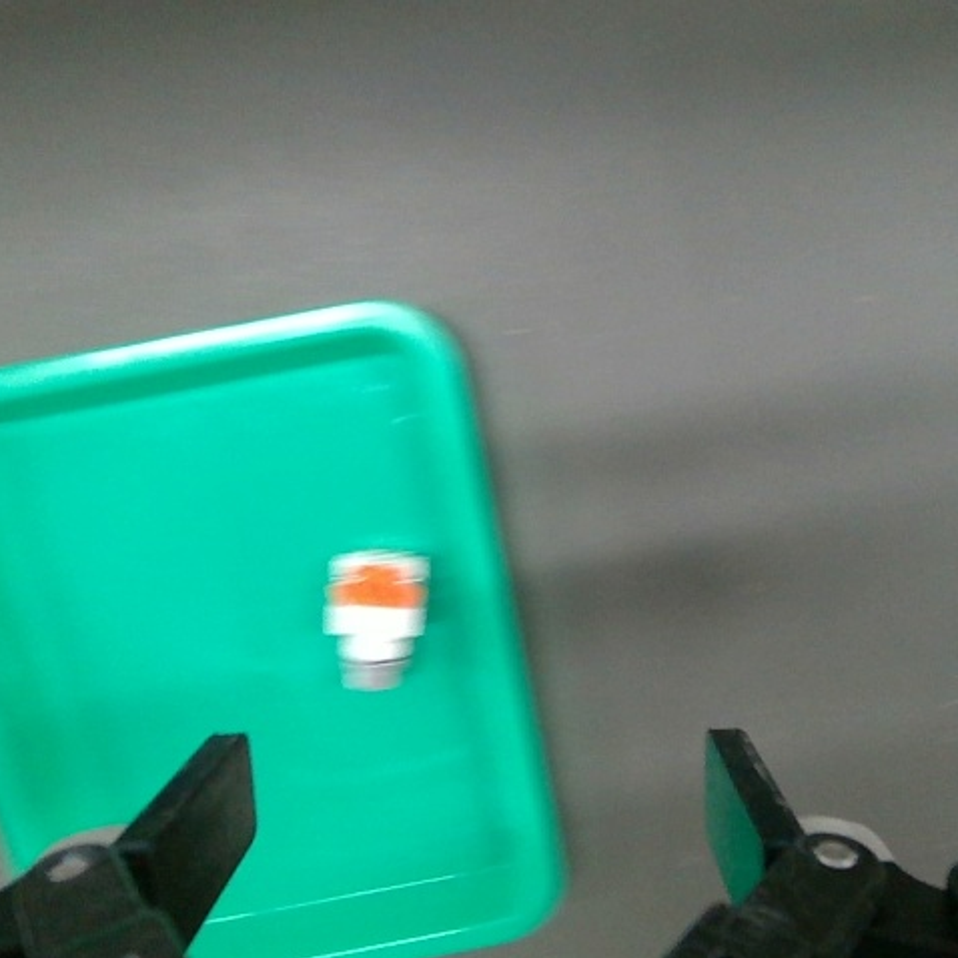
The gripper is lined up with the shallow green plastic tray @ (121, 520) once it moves 0.191 metres left and 0.028 metres up.
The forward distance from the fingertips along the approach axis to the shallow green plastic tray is 0.217 metres.
